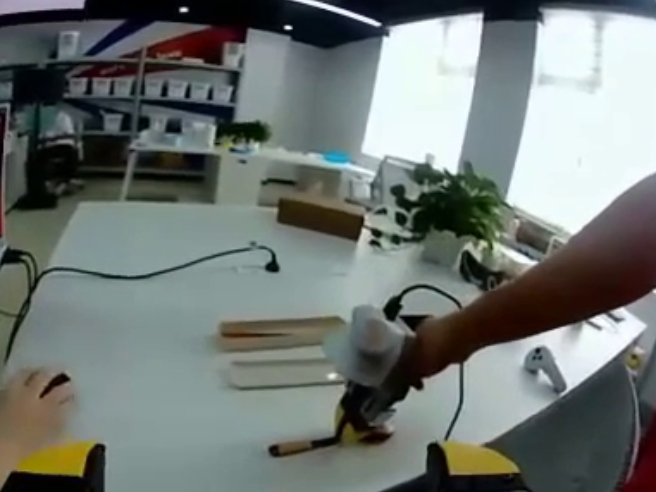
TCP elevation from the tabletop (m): 0.26
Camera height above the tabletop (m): 0.36
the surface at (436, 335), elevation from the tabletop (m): 0.19
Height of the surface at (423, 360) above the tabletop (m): 0.16
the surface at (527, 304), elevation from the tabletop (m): 0.25
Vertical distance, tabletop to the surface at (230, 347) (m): 0.00
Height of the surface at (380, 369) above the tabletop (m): 0.16
